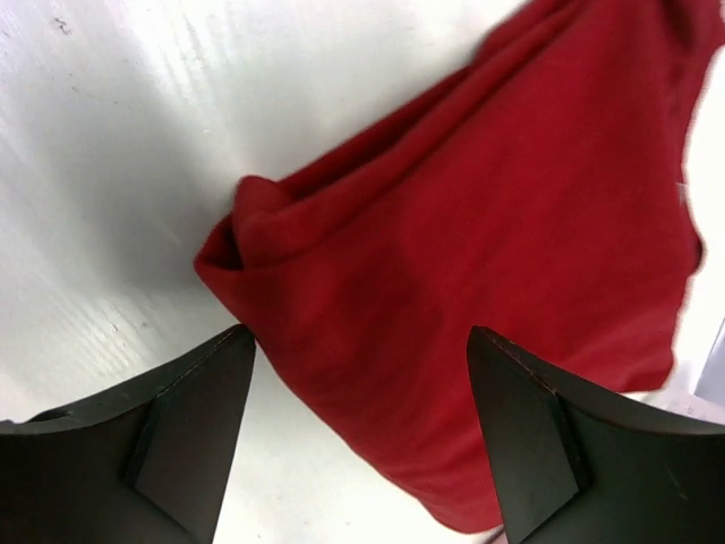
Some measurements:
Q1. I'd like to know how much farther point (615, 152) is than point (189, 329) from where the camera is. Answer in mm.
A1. Roughly 38 millimetres farther from the camera.

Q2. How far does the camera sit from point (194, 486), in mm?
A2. It's about 98 millimetres away.

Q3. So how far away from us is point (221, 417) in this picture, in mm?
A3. Its depth is about 117 millimetres.

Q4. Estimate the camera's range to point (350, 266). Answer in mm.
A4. 149 millimetres.

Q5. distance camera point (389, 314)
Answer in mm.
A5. It's roughly 164 millimetres from the lens.

